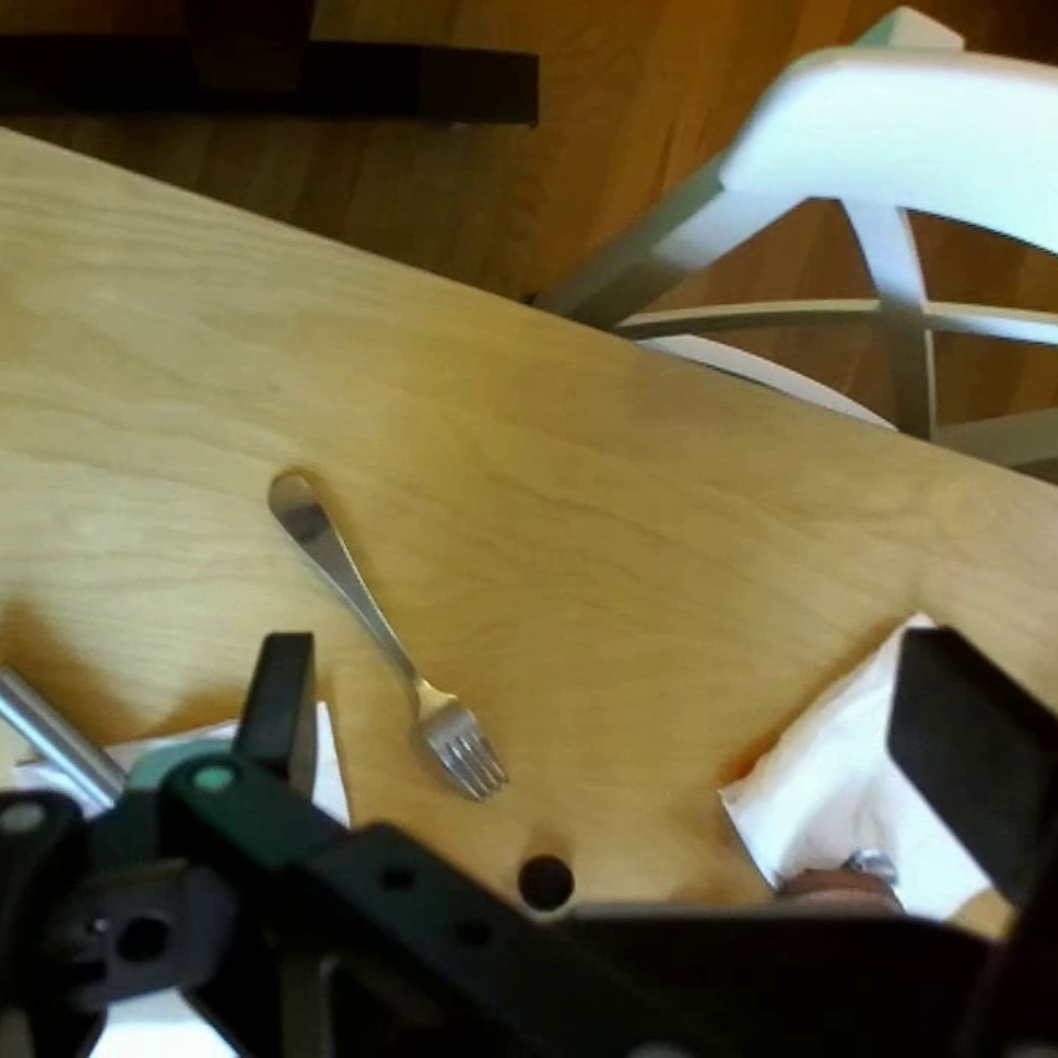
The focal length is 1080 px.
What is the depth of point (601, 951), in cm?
9.0
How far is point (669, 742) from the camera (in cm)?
60.2
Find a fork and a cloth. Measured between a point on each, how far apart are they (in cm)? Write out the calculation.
Fork: at (450, 732), depth ~ 55.9 cm
Cloth: at (822, 803), depth ~ 61.7 cm
Offset across the image ~ 22.1 cm
Depth offset = 61.7 - 55.9 = 5.8 cm
Distance = sqrt(offset across the image**2 + depth offset**2) = sqrt(22.1**2 + 5.8**2) = 22.8 cm
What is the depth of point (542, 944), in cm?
8.4
